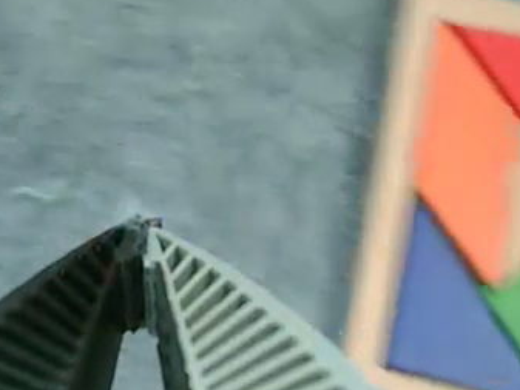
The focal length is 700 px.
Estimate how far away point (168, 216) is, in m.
0.214
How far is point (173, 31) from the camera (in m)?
0.217
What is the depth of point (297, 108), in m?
0.216
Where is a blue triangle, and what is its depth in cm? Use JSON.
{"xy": [449, 338], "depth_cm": 20.1}
